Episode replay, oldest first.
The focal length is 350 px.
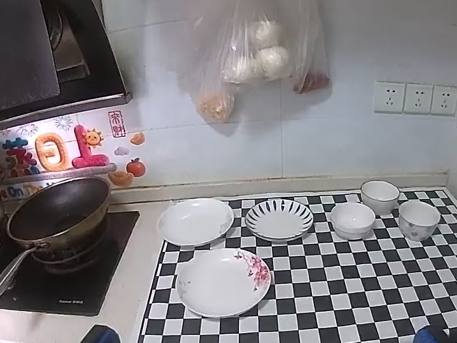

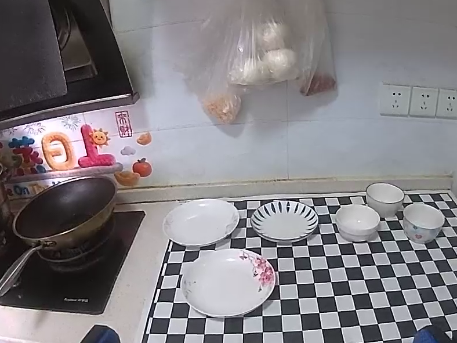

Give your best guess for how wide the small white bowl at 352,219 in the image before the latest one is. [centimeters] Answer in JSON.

{"result_cm": 11.6}

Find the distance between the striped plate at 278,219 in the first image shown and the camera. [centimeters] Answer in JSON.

{"result_cm": 96.8}

